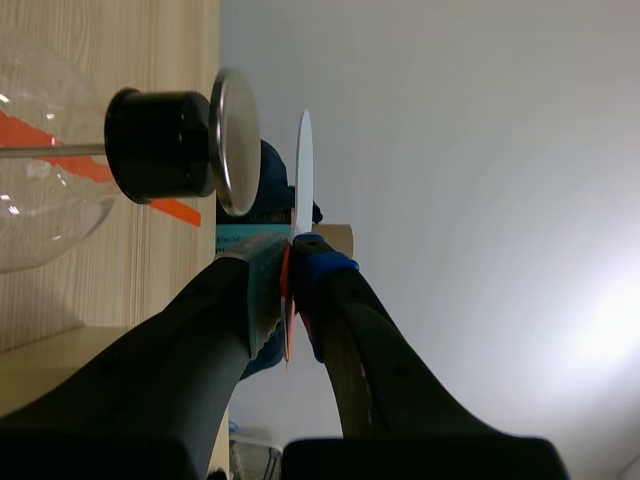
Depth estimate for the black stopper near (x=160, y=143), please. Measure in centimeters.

I'd say 12.0cm.

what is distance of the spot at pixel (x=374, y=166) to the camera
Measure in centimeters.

About 112.1cm.

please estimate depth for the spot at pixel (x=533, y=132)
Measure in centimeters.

Roughly 106.1cm.

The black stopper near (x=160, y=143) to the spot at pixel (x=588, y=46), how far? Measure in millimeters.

They're about 1163mm apart.

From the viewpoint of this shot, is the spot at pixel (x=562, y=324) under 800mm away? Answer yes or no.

No.

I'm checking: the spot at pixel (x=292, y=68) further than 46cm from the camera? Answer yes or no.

Yes.

